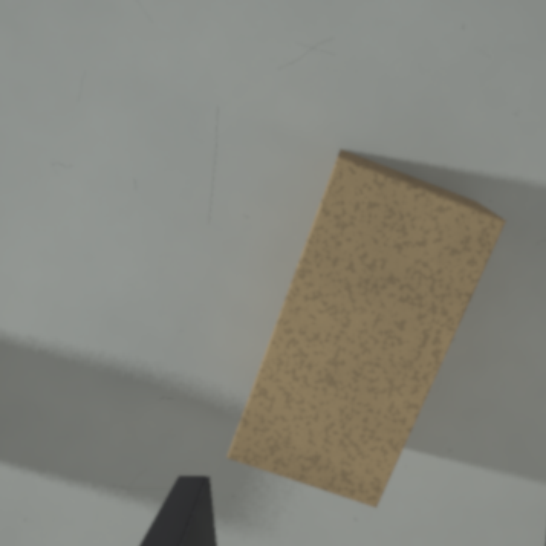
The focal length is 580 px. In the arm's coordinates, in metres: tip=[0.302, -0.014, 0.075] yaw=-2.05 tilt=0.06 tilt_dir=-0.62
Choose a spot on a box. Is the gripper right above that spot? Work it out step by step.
Box: pixel (363, 329)
Going straight down, the gripper lands at: (368, 347)
Error right in the image ≈ -0.002 m
Error up in the image ≈ 0.007 m
Image right, in the arm's axes = (cos(yaw), sin(yaw)) = (cos(-2.05), sin(-2.05)) = (-0.461, -0.887)
Image up, in the arm's axes = (-sin(yaw), cos(yaw)) = (0.887, -0.461)
Move = error right × image right + error up × image up = -0.002 × (-0.461, -0.887) + 0.007 × (0.887, -0.461) = (0.007, -0.001) m
Goal = tip + move = (0.302, -0.014) + (0.007, -0.001) = (0.309, -0.015) m
Length of the move = √(0.007² + (-0.001)²) = 0.007 m
Lined up (within 0.02 m)? 0.007 < 0.02, so yes
